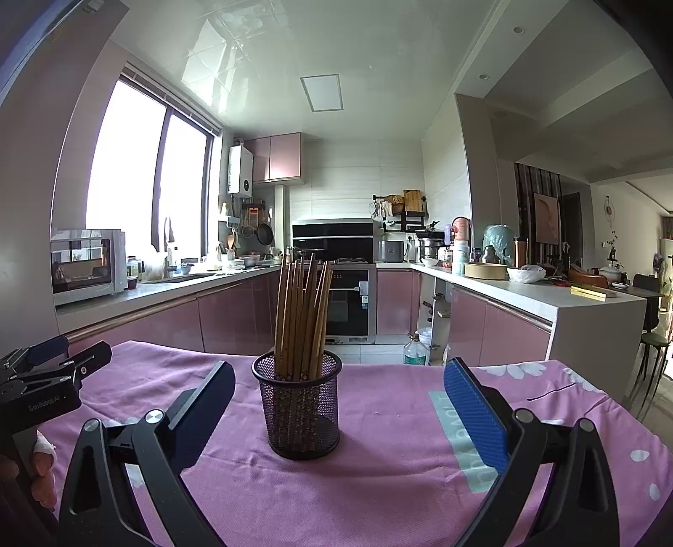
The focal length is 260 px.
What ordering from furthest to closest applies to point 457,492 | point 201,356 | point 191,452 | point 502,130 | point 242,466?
1. point 502,130
2. point 201,356
3. point 242,466
4. point 457,492
5. point 191,452

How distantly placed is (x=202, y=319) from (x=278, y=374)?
1.042m

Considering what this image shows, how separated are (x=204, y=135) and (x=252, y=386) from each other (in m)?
2.625

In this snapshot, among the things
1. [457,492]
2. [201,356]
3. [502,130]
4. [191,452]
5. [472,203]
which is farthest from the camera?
[502,130]

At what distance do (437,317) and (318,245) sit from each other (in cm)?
159.9

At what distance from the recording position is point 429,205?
267.8 cm

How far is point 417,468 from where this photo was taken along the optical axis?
19.9 cm

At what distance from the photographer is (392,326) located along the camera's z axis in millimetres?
2476

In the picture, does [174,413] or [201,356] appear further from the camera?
[201,356]

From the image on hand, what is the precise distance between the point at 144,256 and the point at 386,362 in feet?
6.561

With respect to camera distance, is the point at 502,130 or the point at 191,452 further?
the point at 502,130

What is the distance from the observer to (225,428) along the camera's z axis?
25.9cm

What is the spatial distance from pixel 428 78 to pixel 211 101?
1821 mm

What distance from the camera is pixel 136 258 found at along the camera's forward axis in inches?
48.02

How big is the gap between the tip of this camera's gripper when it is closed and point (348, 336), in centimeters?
242.8

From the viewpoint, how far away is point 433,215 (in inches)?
101.46

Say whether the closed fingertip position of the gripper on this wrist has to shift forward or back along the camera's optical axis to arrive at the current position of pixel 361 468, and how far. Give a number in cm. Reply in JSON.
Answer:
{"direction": "forward", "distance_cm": 7.8}

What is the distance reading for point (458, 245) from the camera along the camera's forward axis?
65.64 inches

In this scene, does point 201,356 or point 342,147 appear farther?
point 342,147

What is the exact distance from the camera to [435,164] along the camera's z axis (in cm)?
227.5

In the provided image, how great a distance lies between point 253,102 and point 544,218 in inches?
151.99

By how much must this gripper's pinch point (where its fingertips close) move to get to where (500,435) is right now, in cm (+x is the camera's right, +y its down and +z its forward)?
(5.0, 0.9, -6.9)

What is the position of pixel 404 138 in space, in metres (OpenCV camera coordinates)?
(0.789, -1.820, 2.617)

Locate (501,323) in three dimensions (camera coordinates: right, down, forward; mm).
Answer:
(566, 112, 761)

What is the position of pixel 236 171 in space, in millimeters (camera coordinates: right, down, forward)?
(-1043, -1219, 2295)

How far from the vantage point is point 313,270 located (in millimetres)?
314

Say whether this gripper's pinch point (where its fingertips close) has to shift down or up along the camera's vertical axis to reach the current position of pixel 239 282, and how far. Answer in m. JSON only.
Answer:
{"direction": "up", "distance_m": 0.094}
